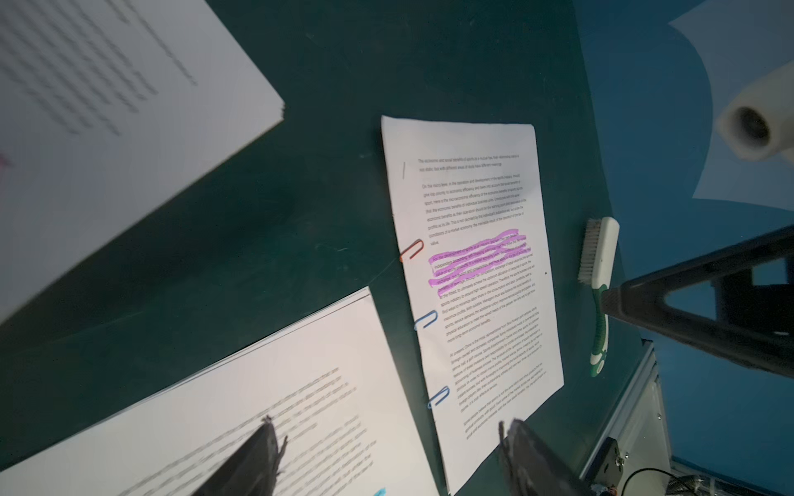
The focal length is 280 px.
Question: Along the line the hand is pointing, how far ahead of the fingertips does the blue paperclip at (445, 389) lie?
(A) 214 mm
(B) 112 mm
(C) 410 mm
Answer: (B)

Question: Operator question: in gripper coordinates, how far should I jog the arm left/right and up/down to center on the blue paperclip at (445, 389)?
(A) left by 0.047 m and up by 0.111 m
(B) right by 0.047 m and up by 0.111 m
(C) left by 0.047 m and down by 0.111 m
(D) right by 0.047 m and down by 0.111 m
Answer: (D)

